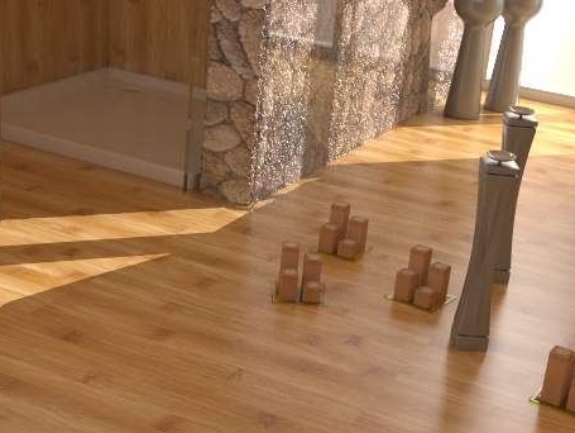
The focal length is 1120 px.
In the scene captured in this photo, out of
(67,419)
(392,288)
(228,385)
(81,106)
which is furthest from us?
(81,106)

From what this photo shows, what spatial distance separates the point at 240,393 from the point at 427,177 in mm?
1685

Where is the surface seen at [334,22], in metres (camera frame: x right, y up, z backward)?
(0.15, 0.62, -3.60)

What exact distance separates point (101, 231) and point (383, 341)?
927 mm

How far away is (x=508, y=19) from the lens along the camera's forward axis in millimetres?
4690

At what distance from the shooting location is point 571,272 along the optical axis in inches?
125

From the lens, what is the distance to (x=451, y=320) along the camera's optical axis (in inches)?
111

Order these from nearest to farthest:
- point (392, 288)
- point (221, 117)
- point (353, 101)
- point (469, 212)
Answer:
point (392, 288), point (221, 117), point (469, 212), point (353, 101)

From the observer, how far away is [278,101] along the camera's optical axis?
3.37 m

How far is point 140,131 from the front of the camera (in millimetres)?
4020

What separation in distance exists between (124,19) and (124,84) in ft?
0.88

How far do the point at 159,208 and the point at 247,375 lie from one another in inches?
40.4

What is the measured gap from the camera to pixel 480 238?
2579mm

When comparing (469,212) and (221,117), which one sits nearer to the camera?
(221,117)

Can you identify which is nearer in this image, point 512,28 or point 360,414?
point 360,414

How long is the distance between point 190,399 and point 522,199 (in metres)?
1.79

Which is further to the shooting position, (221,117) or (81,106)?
(81,106)

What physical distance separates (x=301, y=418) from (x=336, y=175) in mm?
1608

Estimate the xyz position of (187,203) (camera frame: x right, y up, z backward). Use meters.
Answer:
(-0.30, 0.04, -3.42)

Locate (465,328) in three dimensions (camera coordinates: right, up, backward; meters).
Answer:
(0.42, -0.26, -2.64)

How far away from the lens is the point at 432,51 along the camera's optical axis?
4540mm

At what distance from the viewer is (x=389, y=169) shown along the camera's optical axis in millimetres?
3925

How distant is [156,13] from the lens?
179 inches
